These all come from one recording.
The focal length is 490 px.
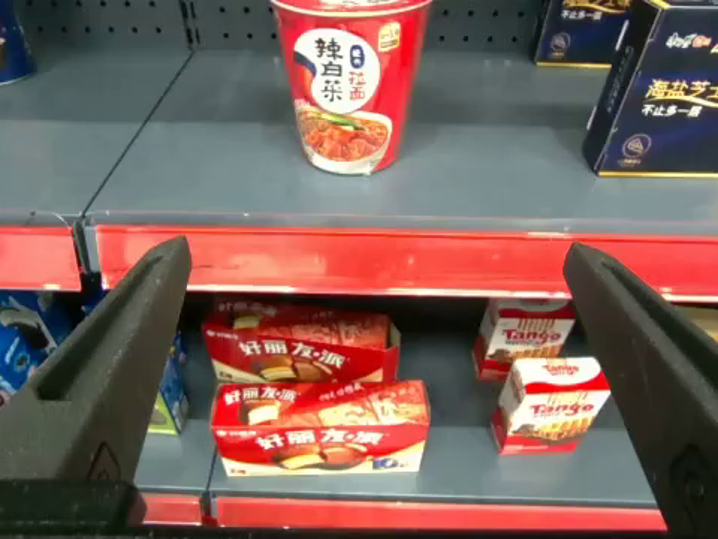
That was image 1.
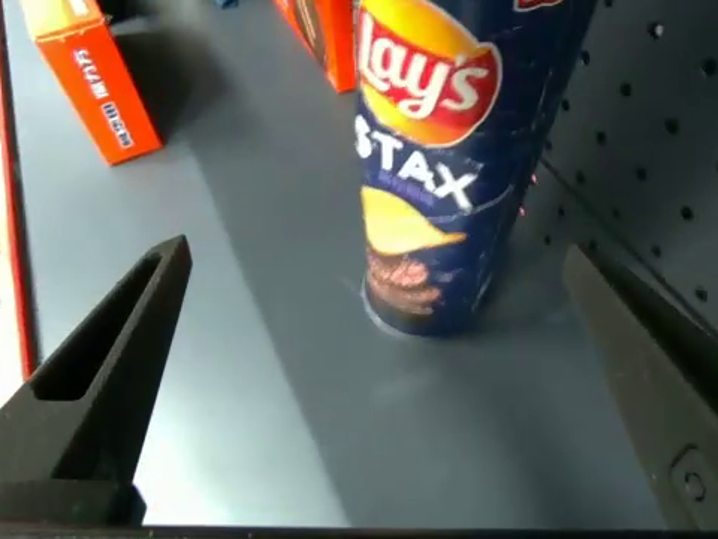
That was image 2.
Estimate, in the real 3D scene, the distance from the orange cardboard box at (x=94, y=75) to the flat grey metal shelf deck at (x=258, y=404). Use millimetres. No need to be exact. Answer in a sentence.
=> The distance separating the orange cardboard box at (x=94, y=75) and the flat grey metal shelf deck at (x=258, y=404) is roughly 225 mm.
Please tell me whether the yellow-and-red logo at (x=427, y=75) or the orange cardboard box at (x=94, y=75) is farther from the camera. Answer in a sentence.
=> Seen from the camera, of the yellow-and-red logo at (x=427, y=75) and the orange cardboard box at (x=94, y=75) the further one is the orange cardboard box.
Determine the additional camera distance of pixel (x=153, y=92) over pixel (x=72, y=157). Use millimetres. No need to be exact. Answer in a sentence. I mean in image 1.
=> Pixel (x=153, y=92) is farther from the camera than pixel (x=72, y=157) by 82 mm.
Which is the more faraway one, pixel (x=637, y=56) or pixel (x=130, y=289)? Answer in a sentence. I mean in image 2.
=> Between pixel (x=130, y=289) and pixel (x=637, y=56), the one that lies farther from the camera is pixel (x=637, y=56).
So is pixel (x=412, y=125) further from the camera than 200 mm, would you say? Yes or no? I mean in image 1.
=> Yes.
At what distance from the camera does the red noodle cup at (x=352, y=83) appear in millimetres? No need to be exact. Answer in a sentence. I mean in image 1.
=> The estimated depth of the red noodle cup at (x=352, y=83) from the camera is 307 mm.
